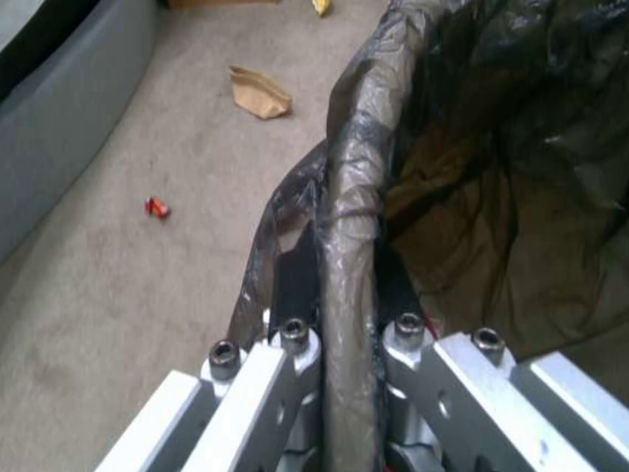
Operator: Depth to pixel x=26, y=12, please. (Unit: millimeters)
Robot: 642 millimeters.
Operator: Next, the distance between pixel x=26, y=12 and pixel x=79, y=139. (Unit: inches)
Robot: 8.3 inches.
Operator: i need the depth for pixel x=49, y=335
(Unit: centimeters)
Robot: 62.6 centimeters.
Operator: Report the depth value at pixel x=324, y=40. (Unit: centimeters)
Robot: 113.5 centimeters.
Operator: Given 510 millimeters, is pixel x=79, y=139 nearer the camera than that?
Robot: No.
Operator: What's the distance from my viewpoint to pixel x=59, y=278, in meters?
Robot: 0.693 meters.
